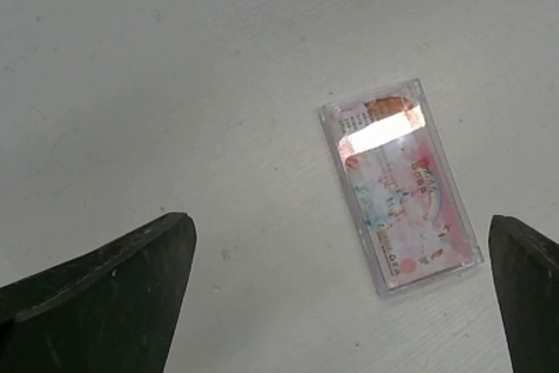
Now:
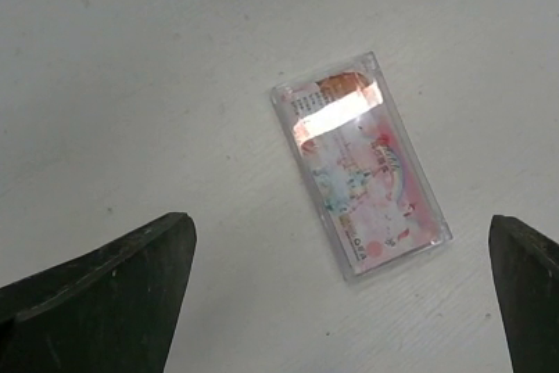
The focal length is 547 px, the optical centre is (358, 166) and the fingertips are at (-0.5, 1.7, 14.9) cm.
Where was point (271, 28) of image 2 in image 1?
[324, 50]
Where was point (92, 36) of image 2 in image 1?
[160, 48]
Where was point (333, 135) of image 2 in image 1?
[376, 153]
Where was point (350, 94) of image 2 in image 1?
[394, 116]
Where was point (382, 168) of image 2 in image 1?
[420, 189]
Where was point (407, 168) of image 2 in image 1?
[444, 191]
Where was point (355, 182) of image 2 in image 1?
[394, 200]
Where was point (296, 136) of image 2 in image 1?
[341, 153]
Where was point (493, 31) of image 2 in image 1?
[534, 66]
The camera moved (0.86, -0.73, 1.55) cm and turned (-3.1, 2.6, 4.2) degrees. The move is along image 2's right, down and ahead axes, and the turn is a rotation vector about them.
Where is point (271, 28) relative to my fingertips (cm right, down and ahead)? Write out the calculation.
Match in image 1: (324, 50)
Lens distortion: small
Corrected for the turn = (324, 50) rotated by (3.1, -2.6, -4.2) degrees = (289, 22)
Disparity in x = 289 - 271 = 18 px
Pixels from centre = 289 - 358 = -69 px
Depth = (focal length × move right - pixels from centre × move ahead) / disparity = (547 × 0.86 - (-69) × 1.55) / 18 = (470.42 - (-106.95)) / 18 = 577.37 / 18 = 32.1 cm
Right of the camera = (x - centre x) × depth / focal length = (271 - 358) × 32.1 / 547 = -5.1 cm
Down from the camera = (y - centre y) × depth / focal length = (28 - 166) × 32.1 / 547 = -8.1 cm
From the fingertips = (right, down, depth) - fingertips = (-5.1, -8.1, 32.1) - (-0.5, 1.7, 14.9) = (-4.6, -9.8, 17.2) cm
Between the fingers? no
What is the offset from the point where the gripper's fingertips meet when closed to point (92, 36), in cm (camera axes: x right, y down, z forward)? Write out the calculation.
Match in image 1: (160, 48)
Lens distortion: small
Corrected for the turn = (160, 48) rotated by (3.1, -2.6, -4.2) degrees = (119, 30)
Disparity in x = 119 - 92 = 27 px
Pixels from centre = 119 - 358 = -239 px
Depth = (focal length × move right - pixels from centre × move ahead) / disparity = (547 × 0.86 - (-239) × 1.55) / 27 = (470.42 - (-370.45)) / 27 = 840.87 / 27 = 31.1 cm
Right of the camera ≈ -15.3 cm
Down from the camera ≈ -7.4 cm
From the fingertips = (right, down, depth) - fingertips = (-15.3, -7.4, 31.1) - (-0.5, 1.7, 14.9) = (-14.8, -9.1, 16.2) cm
Between the fingers? no
